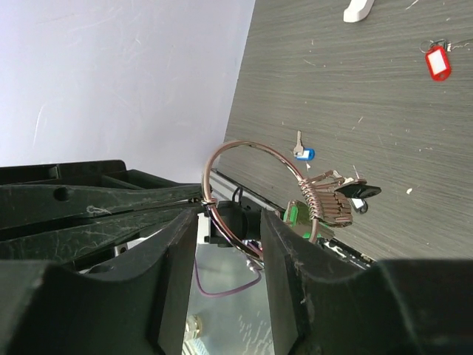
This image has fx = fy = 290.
True or false: from the camera, it is false that the blue-tagged key at column 307, row 154 is right of the red tag at column 436, row 57? -> True.
Suppose a caption reads 'the red tag at column 436, row 57 appears on the right side of the blue-tagged key at column 307, row 154'. Is the caption correct? -> Yes.
If a depth cutoff kept only the closer of the red tag at column 436, row 57 and the blue-tagged key at column 307, row 154, would the red tag at column 436, row 57 be cut out? -> No.
With only the camera's flash lighting them and equally reflective surfaces, which should I tell someone will look dimmer, the blue-tagged key at column 307, row 154 or the red tag at column 436, row 57? -> The blue-tagged key.
